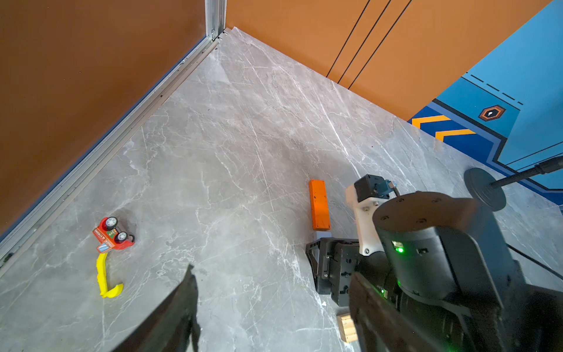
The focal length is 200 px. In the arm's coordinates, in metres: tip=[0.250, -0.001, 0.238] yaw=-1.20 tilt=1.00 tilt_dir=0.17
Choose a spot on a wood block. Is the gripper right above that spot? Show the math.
Wood block: at (347, 328)
Going straight down, the gripper lands at: (229, 286)
Error right in the image ≈ 0.174 m
Error up in the image ≈ -0.049 m
Image right, in the arm's axes = (cos(yaw), sin(yaw)) = (cos(-1.20), sin(-1.20)) = (0.362, -0.932)
Image up, in the arm's axes = (-sin(yaw), cos(yaw)) = (0.932, 0.362)
Move = error right · image right + error up · image up = 0.174 · (0.362, -0.932) + (-0.049) · (0.932, 0.362) = (0.017, -0.180) m
New position = tip + move = (0.250, -0.001) + (0.017, -0.180) = (0.267, -0.181) m
Length of the move = √(0.017² + (-0.180)²) = 0.181 m
Lined up (within 0.02 m)? 0.181 ≥ 0.02, so no
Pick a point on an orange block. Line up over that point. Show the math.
Orange block: at (317, 189)
Going straight down, the gripper lands at: (229, 286)
Error right in the image ≈ 0.146 m
Error up in the image ≈ 0.152 m
Image right, in the arm's axes = (cos(yaw), sin(yaw)) = (cos(-1.20), sin(-1.20)) = (0.362, -0.932)
Image up, in the arm's axes = (-sin(yaw), cos(yaw)) = (0.932, 0.362)
Move = error right · image right + error up · image up = 0.146 · (0.362, -0.932) + 0.152 · (0.932, 0.362) = (0.195, -0.081) m
New position = tip + move = (0.250, -0.001) + (0.195, -0.081) = (0.445, -0.082) m
Length of the move = √(0.195² + (-0.081)²) = 0.211 m
Lined up to begin with (within 0.02 m)? 0.211 ≥ 0.02, so no
